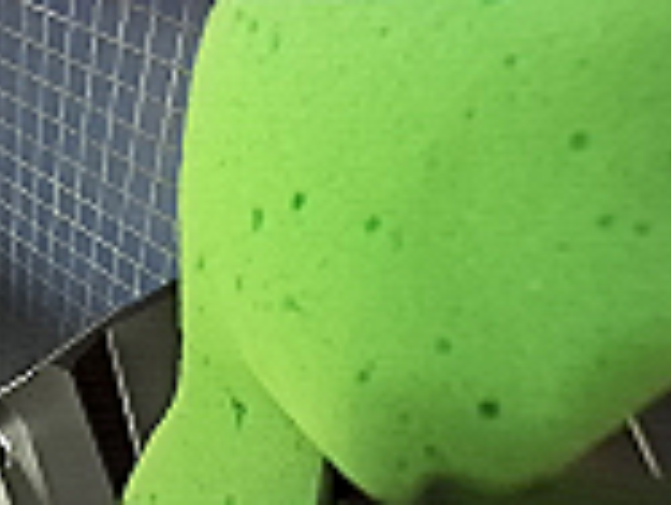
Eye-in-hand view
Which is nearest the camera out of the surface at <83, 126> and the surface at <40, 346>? The surface at <83, 126>.
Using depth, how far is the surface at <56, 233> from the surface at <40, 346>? 11.1in.
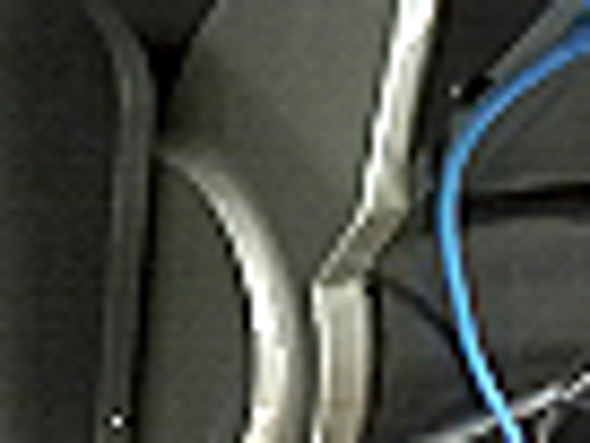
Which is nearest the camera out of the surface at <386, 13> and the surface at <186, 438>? The surface at <386, 13>.
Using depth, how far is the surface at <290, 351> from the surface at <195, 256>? 1.4in.
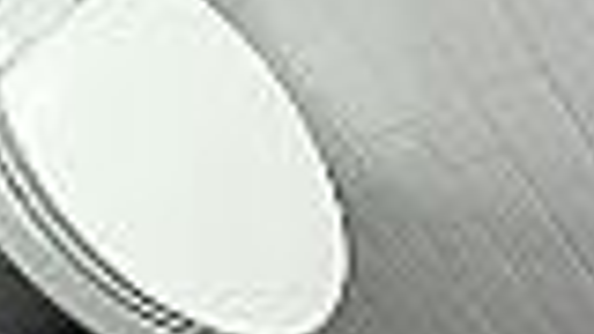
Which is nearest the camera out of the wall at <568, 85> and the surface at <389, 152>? The wall at <568, 85>.
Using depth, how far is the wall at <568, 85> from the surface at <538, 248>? 8.6in.
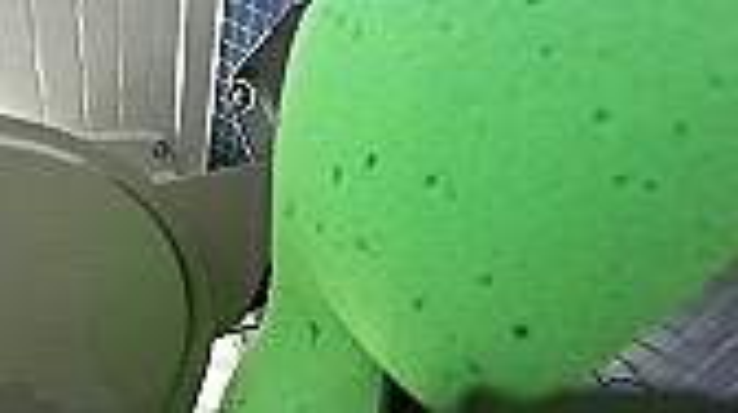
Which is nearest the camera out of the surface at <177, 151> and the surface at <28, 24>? The surface at <28, 24>.
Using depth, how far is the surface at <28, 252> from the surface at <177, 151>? 42.3in.
